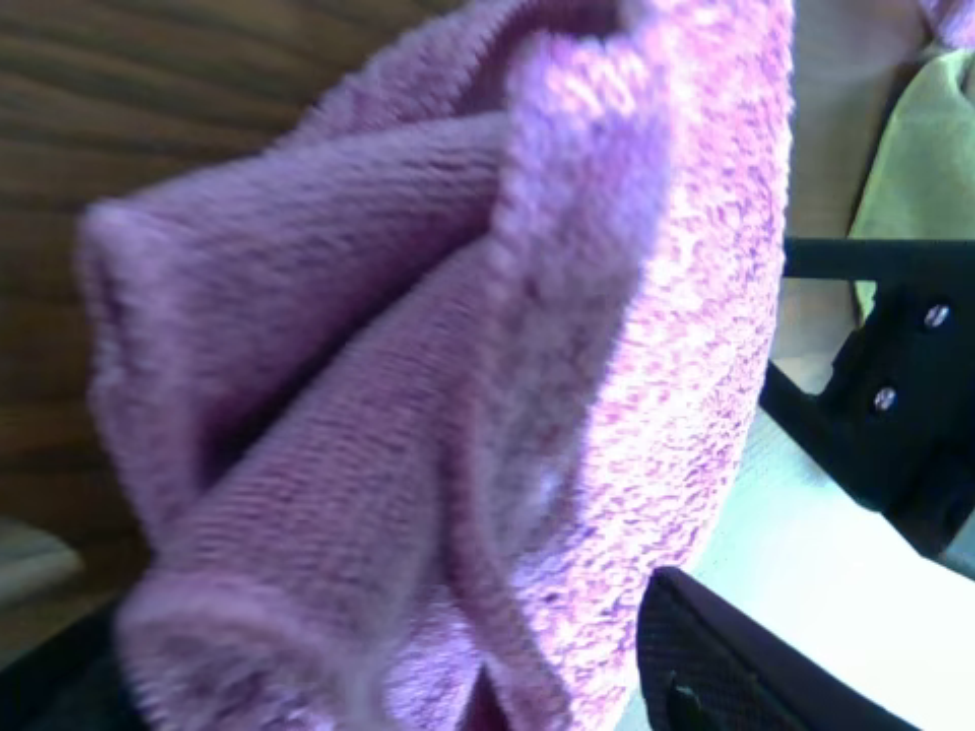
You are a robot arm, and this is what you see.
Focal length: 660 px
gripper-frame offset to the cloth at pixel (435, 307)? right: 0.4cm, up: 4.0cm, forward: 1.4cm
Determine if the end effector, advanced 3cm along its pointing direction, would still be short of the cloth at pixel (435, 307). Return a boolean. false
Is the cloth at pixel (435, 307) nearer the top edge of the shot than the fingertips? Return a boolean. true
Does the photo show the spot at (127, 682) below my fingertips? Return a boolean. true
